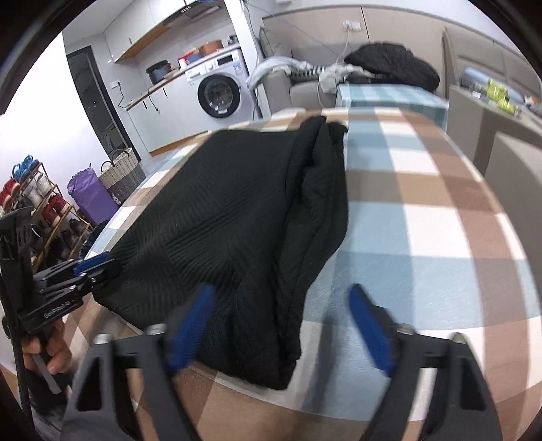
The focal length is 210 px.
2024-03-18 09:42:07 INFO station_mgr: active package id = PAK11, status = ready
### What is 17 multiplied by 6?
102

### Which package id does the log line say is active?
PAK11

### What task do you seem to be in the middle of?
I seem to be folding or spreading out a piece of dark cloth on a table.

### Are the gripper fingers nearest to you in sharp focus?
No, the gripper fingers at the bottom of the view look blurry.

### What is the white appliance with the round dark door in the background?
It is a front-loading washing machine.

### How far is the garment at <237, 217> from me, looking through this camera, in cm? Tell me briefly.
I'd estimate 24.0 centimeters.

